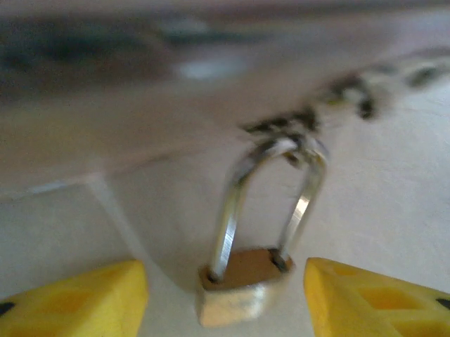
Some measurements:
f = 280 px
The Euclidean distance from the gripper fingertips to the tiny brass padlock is 15 mm.
